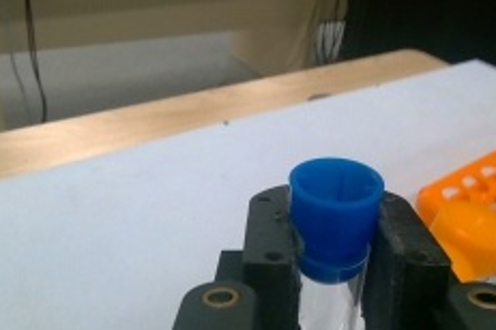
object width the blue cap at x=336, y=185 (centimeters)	1.7
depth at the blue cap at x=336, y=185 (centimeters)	11.4
